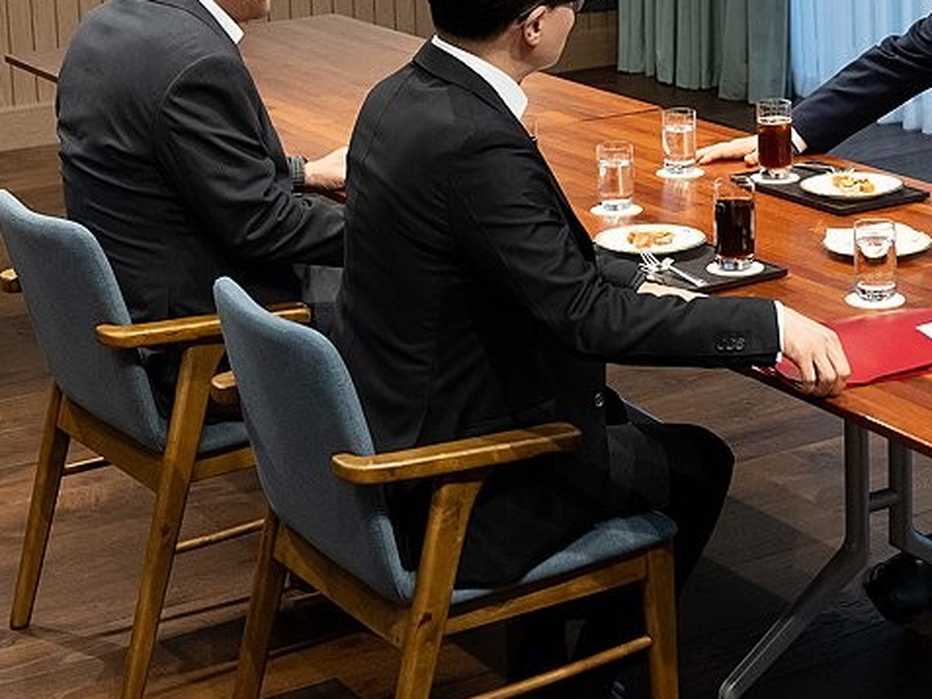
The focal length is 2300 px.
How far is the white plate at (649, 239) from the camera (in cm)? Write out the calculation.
Edge pixels: (591, 240), (707, 240)
Physical size ≈ 17.9 cm
Apparent size = 707 − 591 = 116 px
Depth = focal length × physical size / apparent size = 2300 × 17.9 / 116 = 354.9 cm
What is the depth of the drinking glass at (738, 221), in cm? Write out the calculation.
Edge pixels: (734, 179), (731, 276)
Physical size ≈ 14.6 cm
Apparent size = √((734 − 731)² + (276 − 179)²) = 97 px
Depth = focal length × physical size / apparent size = 2300 × 14.6 / 97 = 346.2 cm
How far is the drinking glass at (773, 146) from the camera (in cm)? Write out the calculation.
Edge pixels: (773, 98), (776, 183)
Physical size ≈ 14.8 cm
Apparent size = √((776 − 773)² + (183 − 98)²) = 85 px
Depth = focal length × physical size / apparent size = 2300 × 14.8 / 85 = 400.5 cm
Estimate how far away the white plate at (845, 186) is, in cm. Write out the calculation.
Edge pixels: (799, 185), (903, 185)
Physical size ≈ 17.5 cm
Apparent size = 903 − 799 = 104 px
Depth = focal length × physical size / apparent size = 2300 × 17.5 / 104 = 387.0 cm
